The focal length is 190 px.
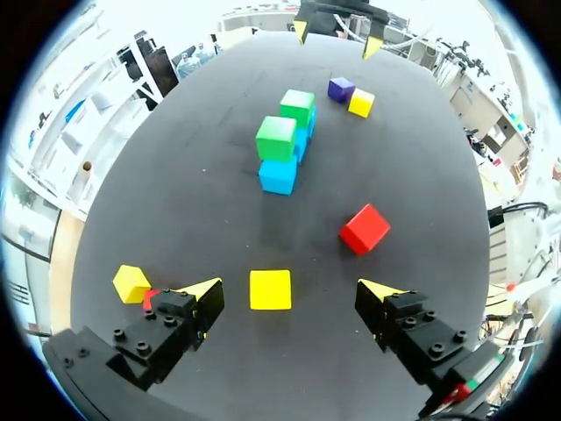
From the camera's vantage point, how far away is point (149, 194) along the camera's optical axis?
0.194 metres

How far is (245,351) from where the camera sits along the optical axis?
13.3 centimetres

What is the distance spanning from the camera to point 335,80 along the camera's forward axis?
0.749 ft

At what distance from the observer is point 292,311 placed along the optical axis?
0.148m

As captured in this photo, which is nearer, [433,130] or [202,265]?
[202,265]

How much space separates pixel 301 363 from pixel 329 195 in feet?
0.558

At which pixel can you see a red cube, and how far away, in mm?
[364, 230], 144 mm

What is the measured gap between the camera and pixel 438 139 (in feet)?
0.750

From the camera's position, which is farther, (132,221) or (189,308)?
(132,221)

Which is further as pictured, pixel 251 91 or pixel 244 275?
pixel 251 91

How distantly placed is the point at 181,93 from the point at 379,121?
0.387 meters

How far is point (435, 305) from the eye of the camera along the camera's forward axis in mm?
139

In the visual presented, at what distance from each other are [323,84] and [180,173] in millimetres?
279

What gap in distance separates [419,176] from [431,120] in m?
0.181

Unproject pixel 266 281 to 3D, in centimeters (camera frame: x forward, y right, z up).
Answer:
(13.0, -1.7, -5.0)

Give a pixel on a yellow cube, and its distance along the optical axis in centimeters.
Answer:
(270, 290), 12.8 centimeters

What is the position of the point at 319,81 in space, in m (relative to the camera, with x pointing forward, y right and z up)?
(0.273, 0.057, 0.247)

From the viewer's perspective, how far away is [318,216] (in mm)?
180

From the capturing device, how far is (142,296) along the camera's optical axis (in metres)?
0.139
